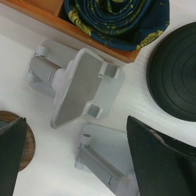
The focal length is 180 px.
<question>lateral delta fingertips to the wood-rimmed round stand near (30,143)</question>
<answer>From here, 64 mm to the left.</answer>
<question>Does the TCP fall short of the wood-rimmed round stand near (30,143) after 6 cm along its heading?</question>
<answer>no</answer>
